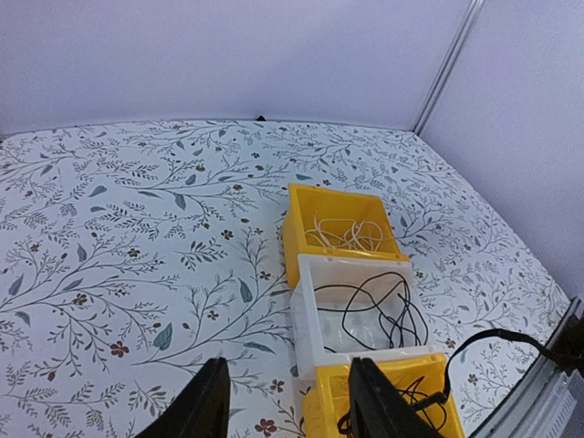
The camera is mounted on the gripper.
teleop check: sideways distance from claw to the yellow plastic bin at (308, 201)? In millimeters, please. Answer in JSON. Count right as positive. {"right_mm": 25}
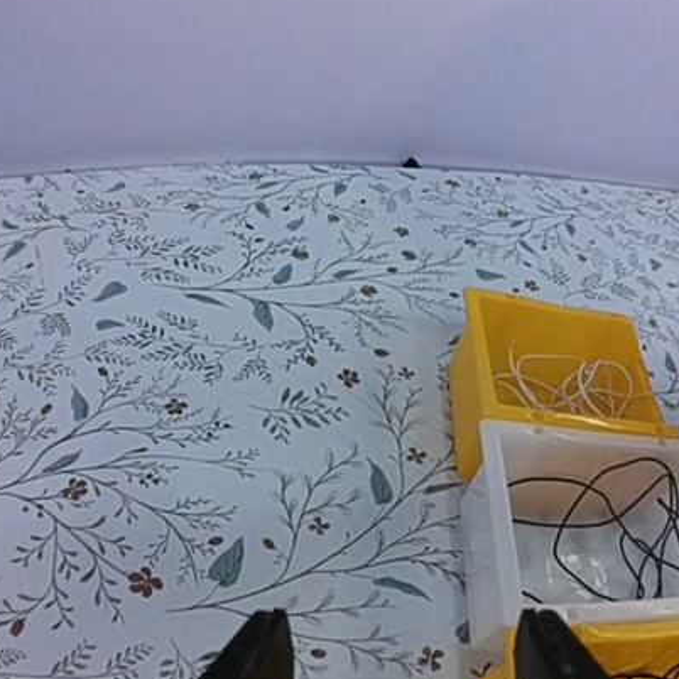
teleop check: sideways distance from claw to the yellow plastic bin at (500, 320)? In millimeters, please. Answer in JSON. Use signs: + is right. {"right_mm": 69}
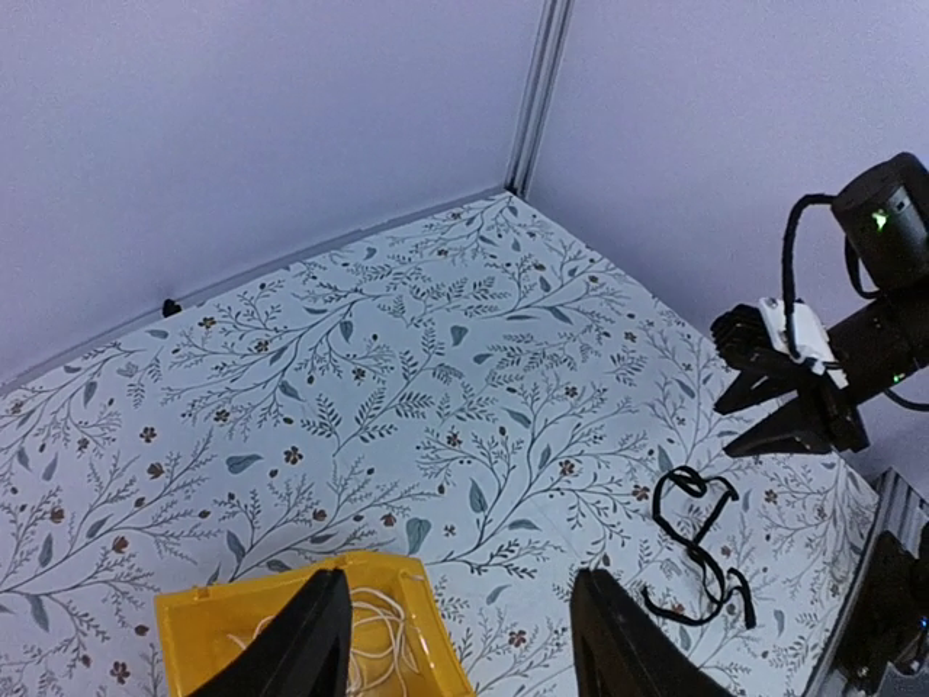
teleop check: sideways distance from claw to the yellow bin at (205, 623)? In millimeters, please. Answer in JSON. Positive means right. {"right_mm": -159}
